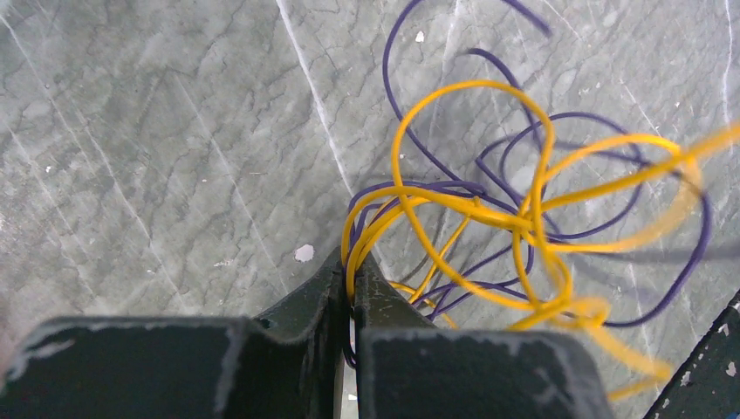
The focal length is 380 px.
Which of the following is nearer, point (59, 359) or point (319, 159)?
point (59, 359)

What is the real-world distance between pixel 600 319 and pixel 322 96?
0.610 feet

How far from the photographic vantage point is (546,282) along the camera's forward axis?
187 mm

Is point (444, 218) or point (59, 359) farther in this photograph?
point (444, 218)

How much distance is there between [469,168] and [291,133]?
0.078m

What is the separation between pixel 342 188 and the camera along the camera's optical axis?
5.89 inches

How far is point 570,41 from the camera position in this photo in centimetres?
17.3

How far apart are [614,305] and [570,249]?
5.2cm

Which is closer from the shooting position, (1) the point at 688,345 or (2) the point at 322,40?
(2) the point at 322,40

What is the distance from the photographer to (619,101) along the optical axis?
0.612ft

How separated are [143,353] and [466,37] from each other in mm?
163

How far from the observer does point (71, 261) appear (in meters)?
0.125

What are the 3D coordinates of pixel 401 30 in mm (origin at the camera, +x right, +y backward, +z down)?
(13, -148, -72)

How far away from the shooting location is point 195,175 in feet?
0.436

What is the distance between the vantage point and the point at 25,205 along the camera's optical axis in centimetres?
11.9

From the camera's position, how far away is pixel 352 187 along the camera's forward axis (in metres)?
0.151

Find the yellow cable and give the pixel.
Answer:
(472, 205)

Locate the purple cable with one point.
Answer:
[393, 105]

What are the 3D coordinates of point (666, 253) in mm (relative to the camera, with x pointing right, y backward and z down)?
(169, -212, 24)
